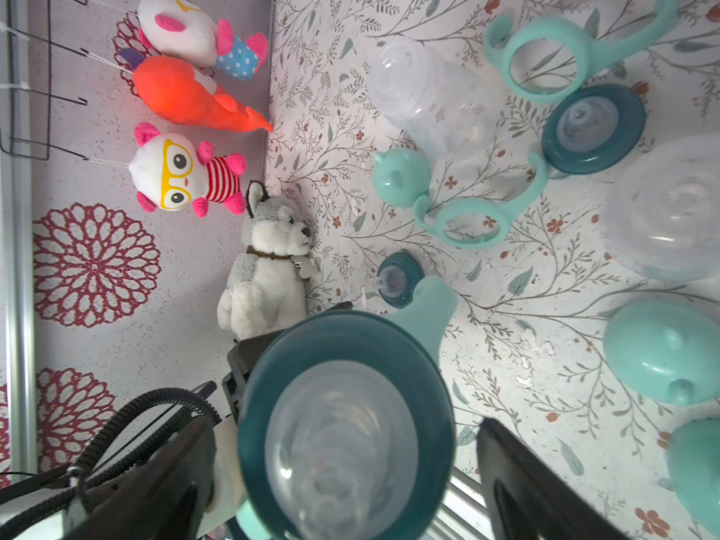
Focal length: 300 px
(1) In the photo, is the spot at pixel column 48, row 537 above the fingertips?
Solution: No.
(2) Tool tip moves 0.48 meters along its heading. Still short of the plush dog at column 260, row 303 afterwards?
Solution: No.
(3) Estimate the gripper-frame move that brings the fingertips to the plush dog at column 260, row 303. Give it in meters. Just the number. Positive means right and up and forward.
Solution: -0.140, -0.179, 0.344
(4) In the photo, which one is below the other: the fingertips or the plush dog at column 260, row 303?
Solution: The fingertips.
